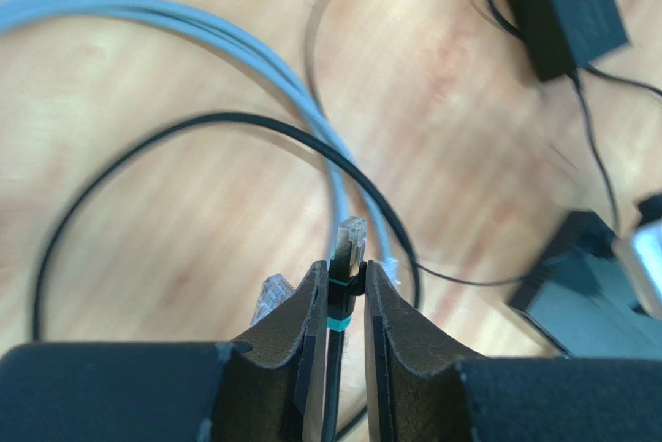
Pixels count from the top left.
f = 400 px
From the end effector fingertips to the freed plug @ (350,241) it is 1.5 cm.
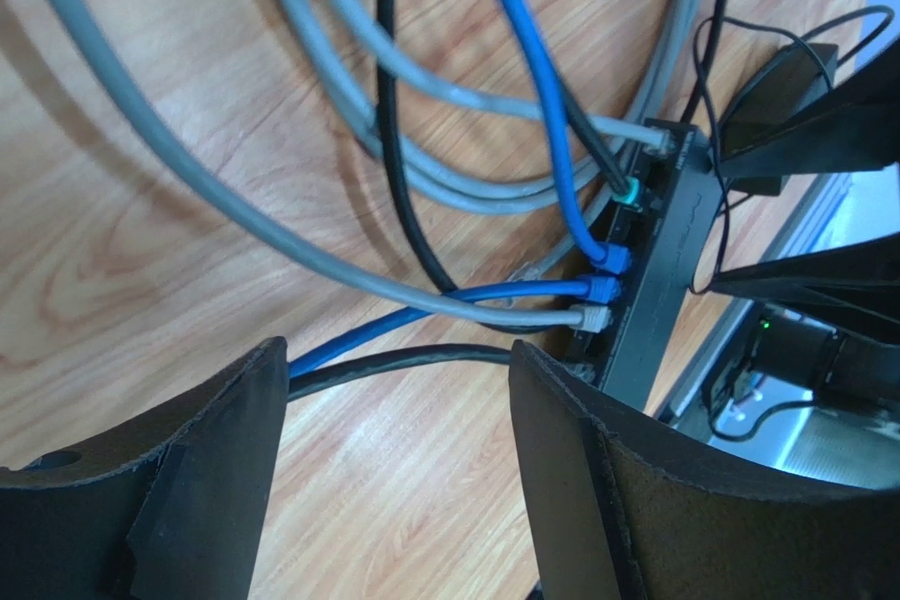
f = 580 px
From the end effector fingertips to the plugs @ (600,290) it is 15.2 cm.
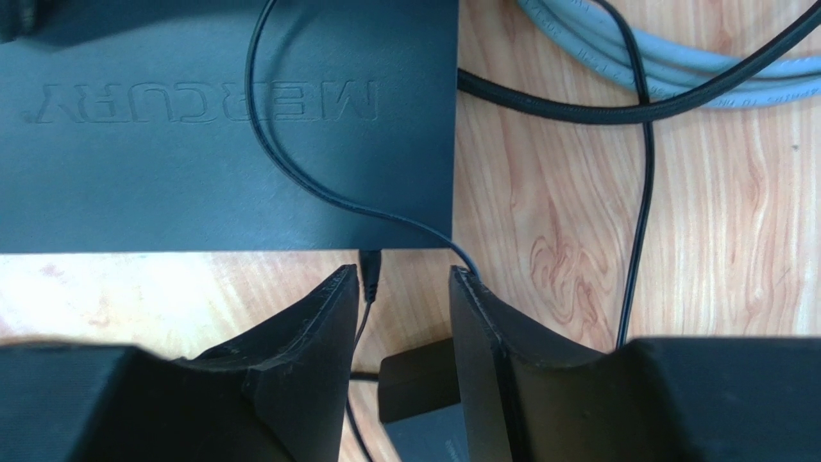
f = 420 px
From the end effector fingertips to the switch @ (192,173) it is 7.8 cm.
